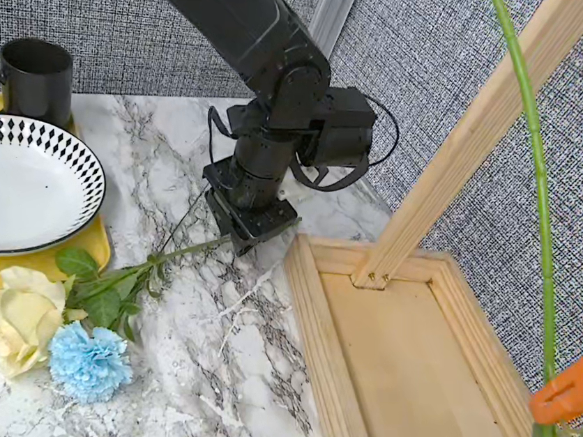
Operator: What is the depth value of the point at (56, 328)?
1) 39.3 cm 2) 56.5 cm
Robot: 1) 39.3 cm
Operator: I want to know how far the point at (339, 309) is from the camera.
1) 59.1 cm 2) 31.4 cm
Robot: 1) 59.1 cm
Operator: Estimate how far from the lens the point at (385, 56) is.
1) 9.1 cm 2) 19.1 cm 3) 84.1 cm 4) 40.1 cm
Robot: 3) 84.1 cm
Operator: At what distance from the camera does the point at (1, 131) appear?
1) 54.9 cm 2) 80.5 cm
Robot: 1) 54.9 cm
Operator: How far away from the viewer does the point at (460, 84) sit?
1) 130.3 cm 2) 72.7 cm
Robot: 2) 72.7 cm
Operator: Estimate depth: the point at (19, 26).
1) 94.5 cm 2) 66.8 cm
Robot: 2) 66.8 cm
